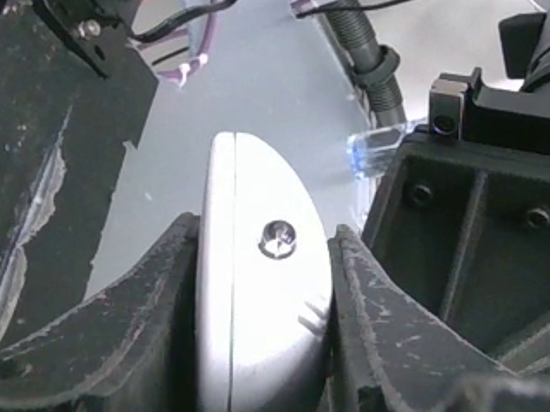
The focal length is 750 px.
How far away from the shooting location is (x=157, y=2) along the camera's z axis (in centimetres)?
54.0

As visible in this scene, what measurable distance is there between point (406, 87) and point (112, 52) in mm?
664

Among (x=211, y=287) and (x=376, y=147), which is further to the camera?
(x=376, y=147)

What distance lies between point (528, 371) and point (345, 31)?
2.637 ft

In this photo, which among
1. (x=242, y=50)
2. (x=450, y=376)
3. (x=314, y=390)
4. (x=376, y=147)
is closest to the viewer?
(x=450, y=376)

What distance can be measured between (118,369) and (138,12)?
18.20 inches

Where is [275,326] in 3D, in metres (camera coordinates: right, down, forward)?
(0.000, 0.015, 0.094)

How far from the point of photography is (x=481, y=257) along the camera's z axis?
0.594ft

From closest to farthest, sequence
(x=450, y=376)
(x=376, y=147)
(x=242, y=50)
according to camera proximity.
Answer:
(x=450, y=376) → (x=242, y=50) → (x=376, y=147)

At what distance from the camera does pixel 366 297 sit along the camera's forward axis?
0.103m

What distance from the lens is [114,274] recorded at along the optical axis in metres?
0.437

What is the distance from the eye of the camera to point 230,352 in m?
0.093

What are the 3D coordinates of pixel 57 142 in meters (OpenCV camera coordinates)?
(-0.119, -0.036, 0.413)

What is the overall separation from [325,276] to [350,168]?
795 mm

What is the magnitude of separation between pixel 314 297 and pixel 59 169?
1.109 ft

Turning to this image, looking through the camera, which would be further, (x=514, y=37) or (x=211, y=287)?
(x=514, y=37)

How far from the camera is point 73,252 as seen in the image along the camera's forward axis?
40.6cm

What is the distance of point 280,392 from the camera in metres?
0.094

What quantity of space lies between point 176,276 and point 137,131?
1.254ft

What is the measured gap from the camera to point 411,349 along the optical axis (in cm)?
8.6

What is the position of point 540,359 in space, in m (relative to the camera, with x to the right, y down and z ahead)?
(0.060, 0.034, 0.167)

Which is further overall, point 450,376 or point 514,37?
point 514,37

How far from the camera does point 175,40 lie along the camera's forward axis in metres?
0.538
